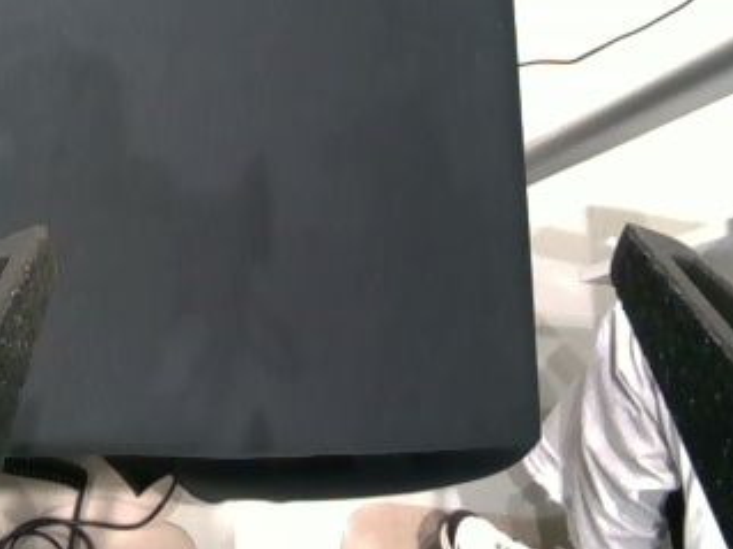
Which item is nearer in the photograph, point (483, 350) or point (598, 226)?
point (483, 350)

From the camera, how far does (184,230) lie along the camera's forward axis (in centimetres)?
32.4

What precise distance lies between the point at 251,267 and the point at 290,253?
20mm

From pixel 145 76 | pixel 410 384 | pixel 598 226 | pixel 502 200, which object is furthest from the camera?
pixel 598 226

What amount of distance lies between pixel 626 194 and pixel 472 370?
1171 mm

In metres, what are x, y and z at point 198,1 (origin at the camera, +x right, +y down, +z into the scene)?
(-0.080, -0.129, 0.346)

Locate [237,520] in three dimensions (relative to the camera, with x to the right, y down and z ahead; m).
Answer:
(-0.171, 0.324, 0.965)

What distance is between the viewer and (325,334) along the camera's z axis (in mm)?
345

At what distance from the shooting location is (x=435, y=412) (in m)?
0.362

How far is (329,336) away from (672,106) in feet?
1.954

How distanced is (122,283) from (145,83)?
0.092 metres

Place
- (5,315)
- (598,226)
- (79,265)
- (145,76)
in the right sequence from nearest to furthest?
(5,315) → (79,265) → (145,76) → (598,226)

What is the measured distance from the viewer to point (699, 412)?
0.350 ft

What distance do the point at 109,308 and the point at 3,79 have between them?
108 millimetres

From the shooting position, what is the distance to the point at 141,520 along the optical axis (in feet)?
2.987

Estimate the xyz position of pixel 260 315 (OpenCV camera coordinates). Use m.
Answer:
(-0.048, 0.019, 0.333)

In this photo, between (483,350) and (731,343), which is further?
(483,350)

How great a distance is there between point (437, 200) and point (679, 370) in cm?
27.7

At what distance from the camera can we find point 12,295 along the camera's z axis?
9.7 cm

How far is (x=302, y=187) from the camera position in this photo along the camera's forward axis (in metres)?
0.352

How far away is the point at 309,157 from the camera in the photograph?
357mm

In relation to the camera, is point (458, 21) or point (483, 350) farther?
point (458, 21)

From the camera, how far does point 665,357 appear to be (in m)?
0.116
